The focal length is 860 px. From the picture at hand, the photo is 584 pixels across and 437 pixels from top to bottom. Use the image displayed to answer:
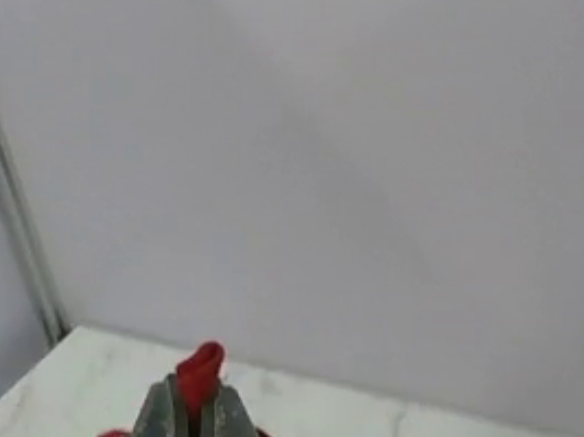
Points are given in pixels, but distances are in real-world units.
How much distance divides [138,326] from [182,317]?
0.085 m

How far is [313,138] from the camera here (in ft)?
2.697

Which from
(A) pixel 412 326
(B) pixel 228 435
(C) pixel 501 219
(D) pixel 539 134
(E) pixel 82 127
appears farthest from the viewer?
(E) pixel 82 127

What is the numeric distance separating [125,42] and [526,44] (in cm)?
39.3

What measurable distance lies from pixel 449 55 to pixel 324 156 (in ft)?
0.527

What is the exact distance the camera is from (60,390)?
40.61 inches

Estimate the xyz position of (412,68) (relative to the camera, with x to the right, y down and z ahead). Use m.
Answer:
(0.099, -0.124, 0.741)

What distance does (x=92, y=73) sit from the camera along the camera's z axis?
2.980 feet

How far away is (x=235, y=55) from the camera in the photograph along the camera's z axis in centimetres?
81.6

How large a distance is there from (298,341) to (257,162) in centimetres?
22.6

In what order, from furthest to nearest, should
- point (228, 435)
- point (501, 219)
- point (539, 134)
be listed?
1. point (501, 219)
2. point (539, 134)
3. point (228, 435)

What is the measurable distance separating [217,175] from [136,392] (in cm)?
29.7

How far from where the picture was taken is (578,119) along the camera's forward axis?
69.8 cm

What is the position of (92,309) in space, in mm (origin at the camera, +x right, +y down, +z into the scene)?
(-269, 122, 1129)

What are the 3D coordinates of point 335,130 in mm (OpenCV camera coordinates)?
(38, -80, 806)

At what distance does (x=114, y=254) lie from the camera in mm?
1046

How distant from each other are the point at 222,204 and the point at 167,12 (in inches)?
8.25

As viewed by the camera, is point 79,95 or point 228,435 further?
point 79,95

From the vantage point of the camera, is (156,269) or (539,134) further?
(156,269)

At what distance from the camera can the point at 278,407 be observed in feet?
3.125

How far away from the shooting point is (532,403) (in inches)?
33.94

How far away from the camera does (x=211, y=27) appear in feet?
2.659
